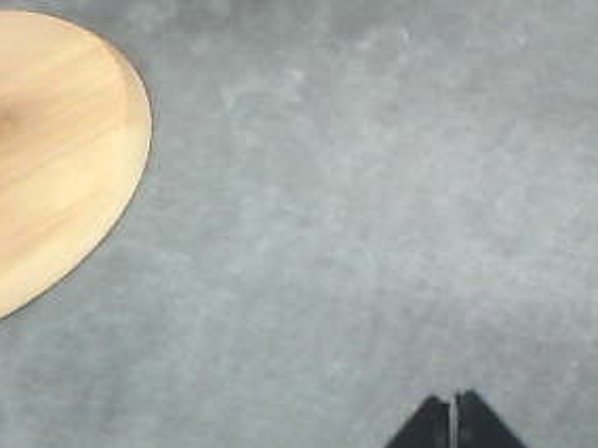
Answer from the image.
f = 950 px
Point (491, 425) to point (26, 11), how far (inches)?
I get 14.0 in.
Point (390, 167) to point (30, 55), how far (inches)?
I get 5.9 in.
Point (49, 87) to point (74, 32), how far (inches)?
I get 1.1 in.
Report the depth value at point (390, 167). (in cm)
Roughly 33.0 cm from the viewpoint.
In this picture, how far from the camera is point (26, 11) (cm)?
I'd say 42.2 cm.
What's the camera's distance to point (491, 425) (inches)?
Roughly 4.5 in.
